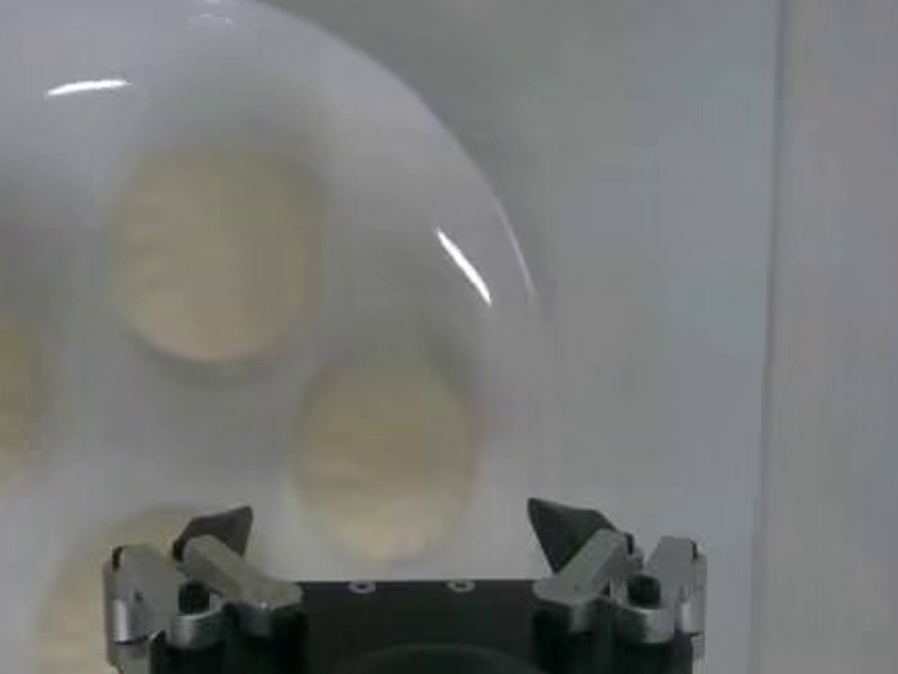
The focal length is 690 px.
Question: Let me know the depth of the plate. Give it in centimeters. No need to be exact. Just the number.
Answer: 30

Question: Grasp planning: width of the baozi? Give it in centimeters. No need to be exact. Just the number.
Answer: 8

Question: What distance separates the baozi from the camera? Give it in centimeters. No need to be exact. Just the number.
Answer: 27

